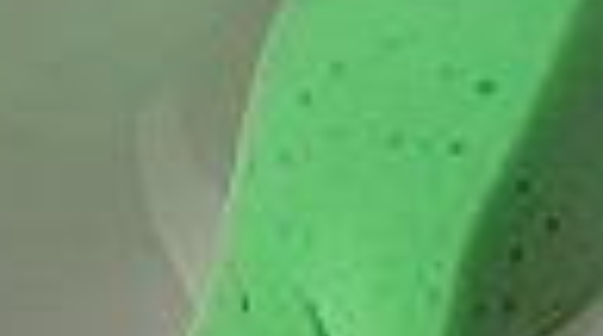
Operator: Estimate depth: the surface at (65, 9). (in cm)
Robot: 19 centimeters
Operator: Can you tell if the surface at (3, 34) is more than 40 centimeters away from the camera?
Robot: No
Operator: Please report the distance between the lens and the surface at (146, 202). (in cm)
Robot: 25 centimeters
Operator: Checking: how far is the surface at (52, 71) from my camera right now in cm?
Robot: 20 centimeters
